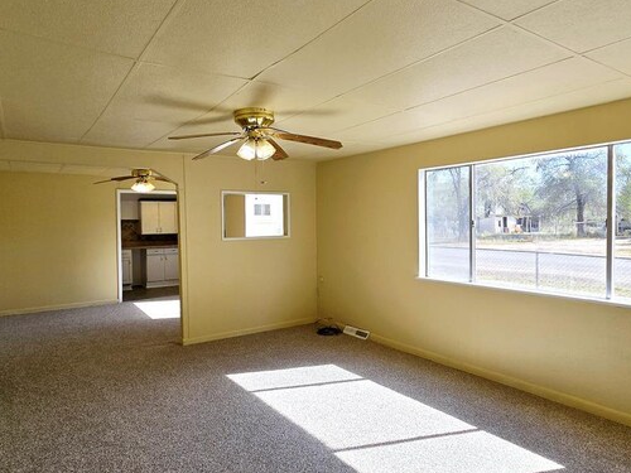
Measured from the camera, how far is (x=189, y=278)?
515cm

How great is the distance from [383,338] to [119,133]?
355 cm

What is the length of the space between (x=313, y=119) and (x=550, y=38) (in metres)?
1.86

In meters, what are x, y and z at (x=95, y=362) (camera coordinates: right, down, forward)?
(-2.29, 1.32, 4.49)

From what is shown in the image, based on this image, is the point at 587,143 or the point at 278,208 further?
the point at 278,208

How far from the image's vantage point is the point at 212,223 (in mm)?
5278

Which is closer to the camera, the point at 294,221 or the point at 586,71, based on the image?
the point at 586,71

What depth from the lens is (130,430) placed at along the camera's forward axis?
3022mm

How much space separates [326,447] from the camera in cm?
277

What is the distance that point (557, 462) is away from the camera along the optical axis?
2.52 meters

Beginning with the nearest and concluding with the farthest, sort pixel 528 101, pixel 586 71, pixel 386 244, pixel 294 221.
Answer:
pixel 586 71
pixel 528 101
pixel 386 244
pixel 294 221

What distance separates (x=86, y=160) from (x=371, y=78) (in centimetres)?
347

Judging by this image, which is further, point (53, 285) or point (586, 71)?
point (53, 285)

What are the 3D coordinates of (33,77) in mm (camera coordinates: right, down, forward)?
(-1560, -880, 2392)

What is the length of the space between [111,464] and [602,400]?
3.38 metres

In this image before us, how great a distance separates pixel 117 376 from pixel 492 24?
4.14 meters

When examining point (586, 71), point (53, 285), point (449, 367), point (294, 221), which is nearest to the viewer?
point (586, 71)

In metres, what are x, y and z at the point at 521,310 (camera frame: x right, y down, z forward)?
(1.76, 0.64, 3.61)

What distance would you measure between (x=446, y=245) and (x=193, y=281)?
2.96 metres

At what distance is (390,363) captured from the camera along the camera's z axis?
4.33 meters

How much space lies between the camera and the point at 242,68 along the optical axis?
2296mm

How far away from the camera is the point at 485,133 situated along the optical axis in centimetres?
385

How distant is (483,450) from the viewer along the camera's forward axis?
8.76 ft
